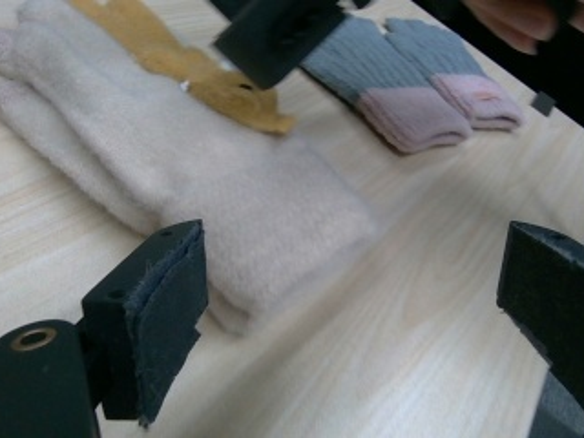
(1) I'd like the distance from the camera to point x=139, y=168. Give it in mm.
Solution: 147 millimeters
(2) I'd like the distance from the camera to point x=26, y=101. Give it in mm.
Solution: 174 millimeters
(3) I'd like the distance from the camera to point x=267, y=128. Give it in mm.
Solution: 176 millimeters
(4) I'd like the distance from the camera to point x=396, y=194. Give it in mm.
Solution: 232 millimeters
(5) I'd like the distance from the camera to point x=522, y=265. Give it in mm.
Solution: 88 millimeters
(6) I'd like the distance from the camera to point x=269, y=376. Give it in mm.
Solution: 148 millimeters
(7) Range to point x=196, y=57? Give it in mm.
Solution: 189 millimeters
